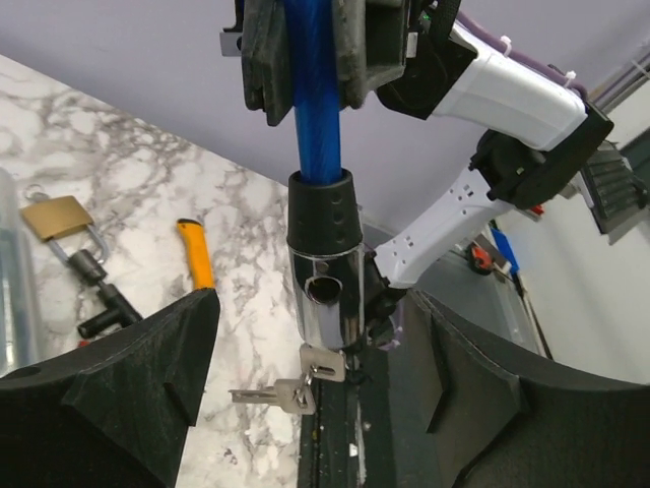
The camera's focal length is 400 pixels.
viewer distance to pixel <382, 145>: 31 in.
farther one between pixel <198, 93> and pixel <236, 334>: Pixel <198, 93>.
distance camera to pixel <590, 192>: 27 in.
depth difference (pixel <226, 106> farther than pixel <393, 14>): 24 in.
